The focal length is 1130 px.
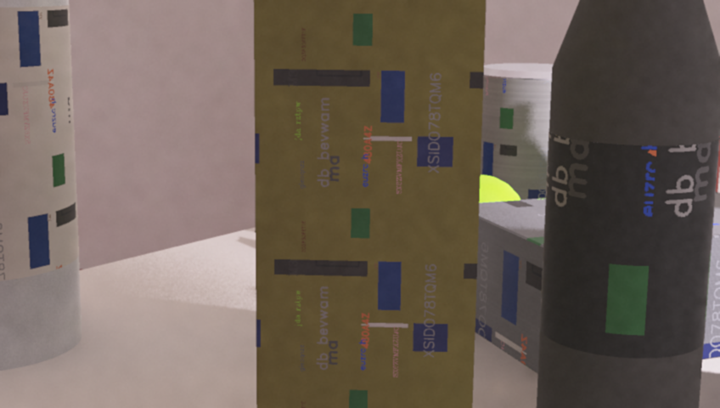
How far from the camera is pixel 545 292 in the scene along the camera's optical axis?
1.366 ft

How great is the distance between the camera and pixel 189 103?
13.091ft

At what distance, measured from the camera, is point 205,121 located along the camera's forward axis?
3993 mm

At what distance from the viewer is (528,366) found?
49.9cm

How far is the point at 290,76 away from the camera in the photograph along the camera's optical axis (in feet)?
1.089

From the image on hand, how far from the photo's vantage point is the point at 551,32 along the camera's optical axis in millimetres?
3710

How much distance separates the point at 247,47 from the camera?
391.1 cm

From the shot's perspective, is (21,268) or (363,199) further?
(21,268)

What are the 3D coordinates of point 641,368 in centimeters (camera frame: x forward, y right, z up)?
(39.5, 9.9, -5.8)

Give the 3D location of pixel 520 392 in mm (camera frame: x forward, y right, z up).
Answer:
(471, 67, -79)

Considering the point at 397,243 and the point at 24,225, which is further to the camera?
the point at 24,225

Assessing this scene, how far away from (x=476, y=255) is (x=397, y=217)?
2.7 centimetres

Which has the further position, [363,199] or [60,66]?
[60,66]

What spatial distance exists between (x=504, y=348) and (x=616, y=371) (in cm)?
12.5

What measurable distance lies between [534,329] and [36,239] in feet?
0.722

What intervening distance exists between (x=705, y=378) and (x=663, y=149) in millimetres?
153

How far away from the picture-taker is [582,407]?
0.405 metres

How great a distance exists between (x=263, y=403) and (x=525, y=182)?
405 mm

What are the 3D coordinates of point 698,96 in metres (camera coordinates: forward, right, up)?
(0.380, 0.114, 0.036)

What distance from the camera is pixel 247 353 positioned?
0.515 metres

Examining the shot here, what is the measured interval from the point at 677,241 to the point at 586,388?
0.062 metres
